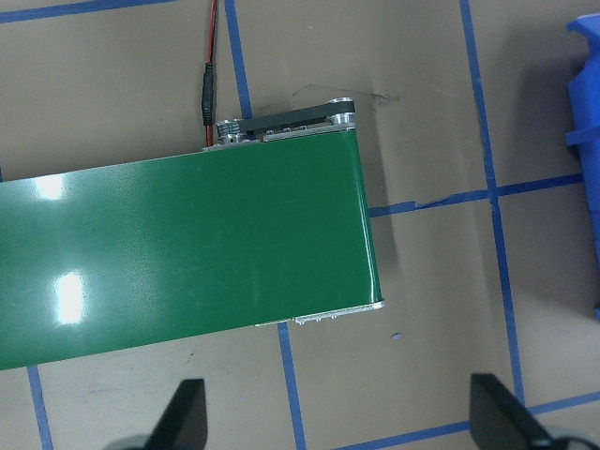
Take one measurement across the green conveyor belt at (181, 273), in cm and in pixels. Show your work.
True span ≈ 14.9 cm
Edge pixels: (163, 159), (191, 336)
Apparent span = sqrt((191 - 163)^2 + (336 - 159)^2) = 179 px
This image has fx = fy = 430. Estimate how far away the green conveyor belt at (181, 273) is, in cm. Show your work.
Depth = focal length * true span / apparent span = 430 * 14.9 / 179 = 35.8 cm
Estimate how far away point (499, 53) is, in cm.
44.8
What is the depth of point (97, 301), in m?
0.356
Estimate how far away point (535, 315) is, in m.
0.461
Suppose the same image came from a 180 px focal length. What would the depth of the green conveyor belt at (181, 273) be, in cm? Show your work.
Depth = focal length * true span / apparent span = 180 * 14.9 / 179 = 15.0 cm
